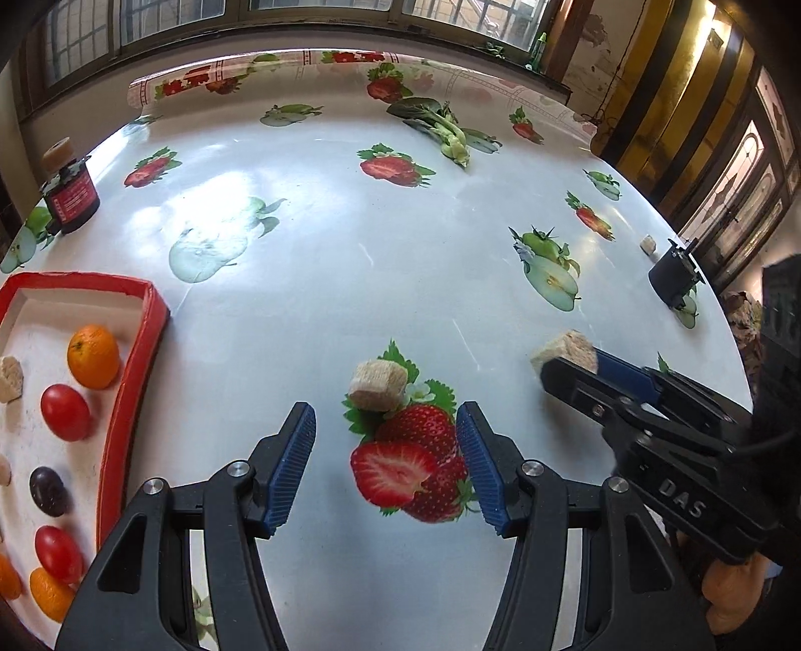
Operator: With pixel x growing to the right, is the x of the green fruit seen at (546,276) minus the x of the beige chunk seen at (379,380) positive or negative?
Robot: positive
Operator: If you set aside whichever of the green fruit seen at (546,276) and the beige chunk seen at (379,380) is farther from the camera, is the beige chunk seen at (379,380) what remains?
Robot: yes
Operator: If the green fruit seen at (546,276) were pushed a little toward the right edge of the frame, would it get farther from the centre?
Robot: yes
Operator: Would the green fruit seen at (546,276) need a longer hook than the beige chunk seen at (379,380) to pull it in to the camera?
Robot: yes
